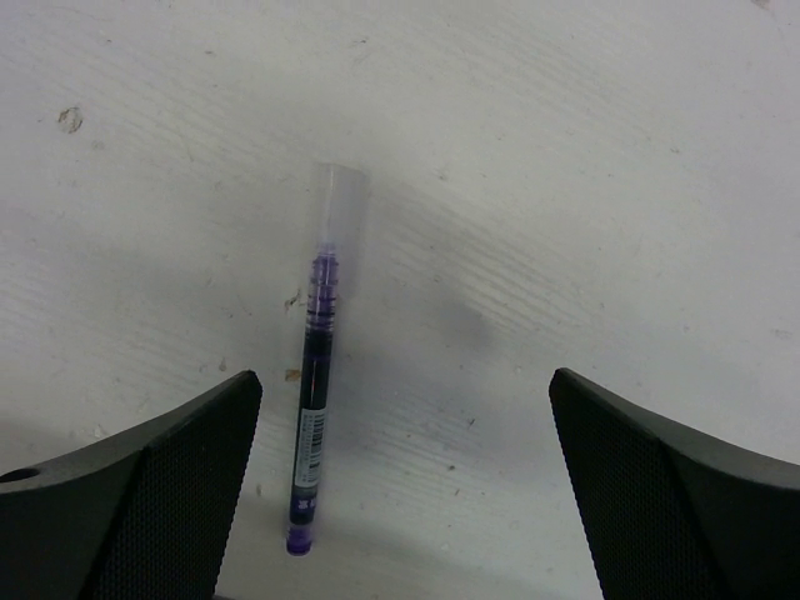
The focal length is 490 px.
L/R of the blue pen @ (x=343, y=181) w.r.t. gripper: left
